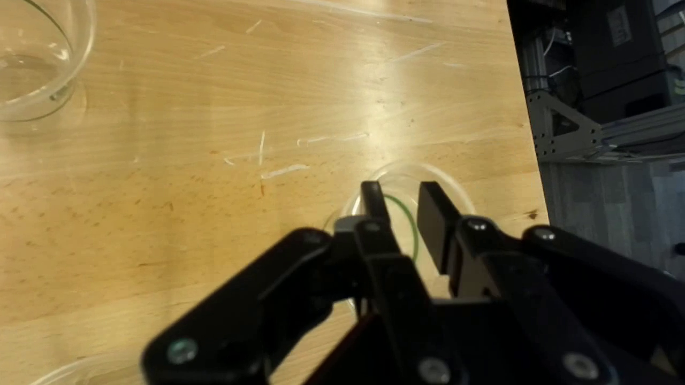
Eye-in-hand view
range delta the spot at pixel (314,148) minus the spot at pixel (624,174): -1900 millimetres
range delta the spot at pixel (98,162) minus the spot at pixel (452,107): -154 millimetres
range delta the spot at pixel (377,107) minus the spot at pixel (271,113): 49 millimetres
